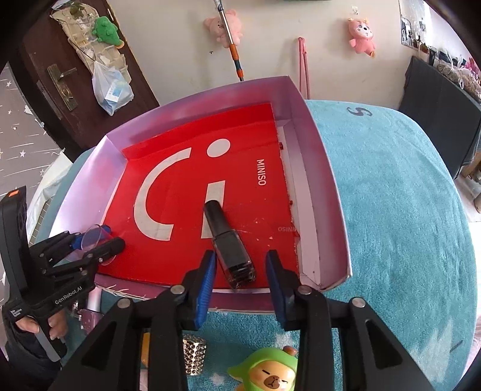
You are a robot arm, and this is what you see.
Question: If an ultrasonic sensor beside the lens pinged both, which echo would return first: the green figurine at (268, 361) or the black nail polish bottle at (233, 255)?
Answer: the green figurine

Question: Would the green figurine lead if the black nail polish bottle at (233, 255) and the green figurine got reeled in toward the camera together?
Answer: yes

